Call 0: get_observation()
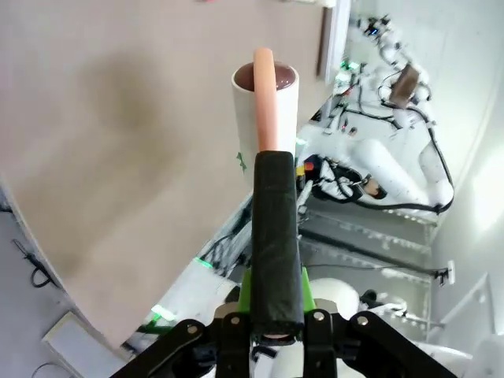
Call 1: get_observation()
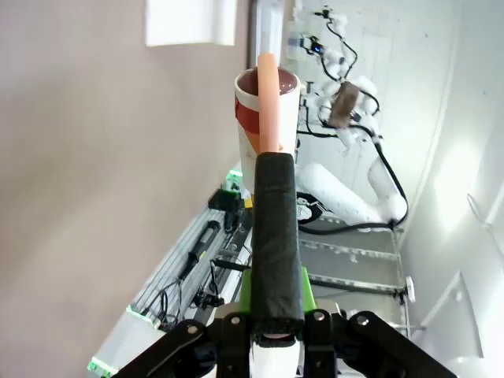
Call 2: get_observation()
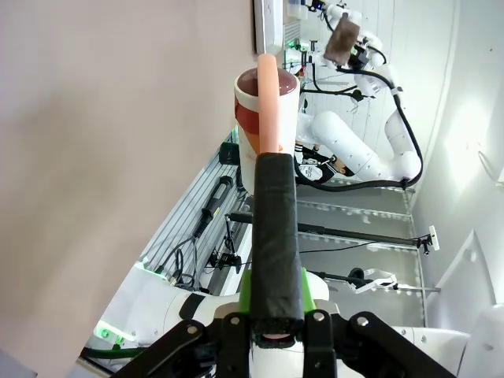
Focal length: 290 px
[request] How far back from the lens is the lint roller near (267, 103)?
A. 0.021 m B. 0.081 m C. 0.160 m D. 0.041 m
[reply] C.
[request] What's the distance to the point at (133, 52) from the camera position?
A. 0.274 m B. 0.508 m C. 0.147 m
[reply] A.
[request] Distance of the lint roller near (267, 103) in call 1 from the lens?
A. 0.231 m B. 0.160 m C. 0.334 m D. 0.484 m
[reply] B.
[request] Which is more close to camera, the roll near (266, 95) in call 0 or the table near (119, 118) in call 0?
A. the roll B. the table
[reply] A.
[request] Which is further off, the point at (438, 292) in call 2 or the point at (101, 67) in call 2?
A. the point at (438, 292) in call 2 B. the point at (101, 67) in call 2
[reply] A.
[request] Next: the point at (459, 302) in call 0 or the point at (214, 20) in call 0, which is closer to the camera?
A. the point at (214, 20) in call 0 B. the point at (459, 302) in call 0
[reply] A.
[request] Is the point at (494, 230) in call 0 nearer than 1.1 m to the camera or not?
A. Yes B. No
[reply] B.
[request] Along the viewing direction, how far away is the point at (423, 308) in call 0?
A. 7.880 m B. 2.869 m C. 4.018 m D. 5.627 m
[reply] B.
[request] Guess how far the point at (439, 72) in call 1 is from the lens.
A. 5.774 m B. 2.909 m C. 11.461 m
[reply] B.
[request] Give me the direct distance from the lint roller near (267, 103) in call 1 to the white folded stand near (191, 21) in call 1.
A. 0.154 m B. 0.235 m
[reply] B.
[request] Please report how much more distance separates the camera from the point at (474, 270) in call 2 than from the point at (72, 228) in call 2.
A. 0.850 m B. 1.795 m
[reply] B.
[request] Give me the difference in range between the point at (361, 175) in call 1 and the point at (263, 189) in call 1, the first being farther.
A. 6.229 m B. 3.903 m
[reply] B.
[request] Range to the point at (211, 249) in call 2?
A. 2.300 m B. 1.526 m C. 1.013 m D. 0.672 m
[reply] C.
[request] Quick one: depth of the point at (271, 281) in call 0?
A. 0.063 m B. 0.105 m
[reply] B.
